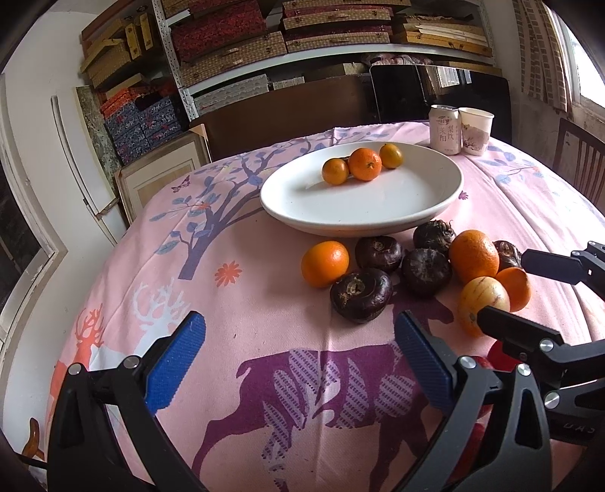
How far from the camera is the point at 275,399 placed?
5.14 inches

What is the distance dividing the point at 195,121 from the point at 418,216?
1.206 metres

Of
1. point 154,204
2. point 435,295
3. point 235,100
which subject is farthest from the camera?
point 235,100

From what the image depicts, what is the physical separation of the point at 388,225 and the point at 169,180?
48.23 inches

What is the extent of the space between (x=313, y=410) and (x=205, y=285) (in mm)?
165

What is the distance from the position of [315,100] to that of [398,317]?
1.131m

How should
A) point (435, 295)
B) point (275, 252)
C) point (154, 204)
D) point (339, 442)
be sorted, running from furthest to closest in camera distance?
1. point (154, 204)
2. point (275, 252)
3. point (435, 295)
4. point (339, 442)

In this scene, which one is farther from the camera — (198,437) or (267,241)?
(267,241)

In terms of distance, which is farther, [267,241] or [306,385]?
[267,241]

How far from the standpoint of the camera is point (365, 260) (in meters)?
0.184

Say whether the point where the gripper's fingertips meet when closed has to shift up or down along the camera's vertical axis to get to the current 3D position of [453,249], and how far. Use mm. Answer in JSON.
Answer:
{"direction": "up", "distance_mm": 34}

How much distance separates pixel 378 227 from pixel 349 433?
0.489 ft

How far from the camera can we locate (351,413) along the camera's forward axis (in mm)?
114

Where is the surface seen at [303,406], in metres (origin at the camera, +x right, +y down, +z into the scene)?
(0.002, 0.100, 0.124)

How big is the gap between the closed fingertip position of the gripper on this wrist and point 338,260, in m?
0.062

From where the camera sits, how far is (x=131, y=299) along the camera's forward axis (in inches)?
8.99

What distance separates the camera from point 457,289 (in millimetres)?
156

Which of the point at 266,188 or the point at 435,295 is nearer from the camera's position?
the point at 435,295

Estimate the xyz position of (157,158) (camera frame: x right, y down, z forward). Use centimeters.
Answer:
(-75.8, -48.5, 101.0)

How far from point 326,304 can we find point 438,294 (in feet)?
0.300

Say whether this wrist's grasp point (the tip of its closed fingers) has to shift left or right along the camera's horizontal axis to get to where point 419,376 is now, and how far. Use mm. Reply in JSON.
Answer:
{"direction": "right", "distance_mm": 51}

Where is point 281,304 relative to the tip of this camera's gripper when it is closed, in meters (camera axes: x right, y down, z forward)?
(-0.014, 0.012, 0.060)

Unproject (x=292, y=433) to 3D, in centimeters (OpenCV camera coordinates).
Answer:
(-0.4, 11.4, 11.1)

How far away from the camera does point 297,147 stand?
1.601ft

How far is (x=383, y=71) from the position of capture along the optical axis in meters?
0.790

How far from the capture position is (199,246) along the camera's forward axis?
0.286 m

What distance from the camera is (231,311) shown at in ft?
0.643
